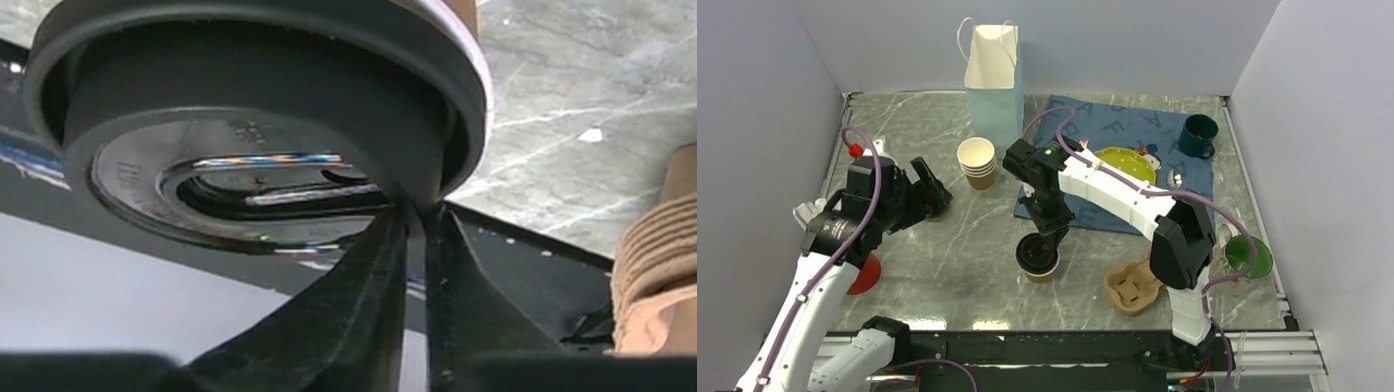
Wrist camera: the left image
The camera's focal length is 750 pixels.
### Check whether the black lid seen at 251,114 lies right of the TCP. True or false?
False.

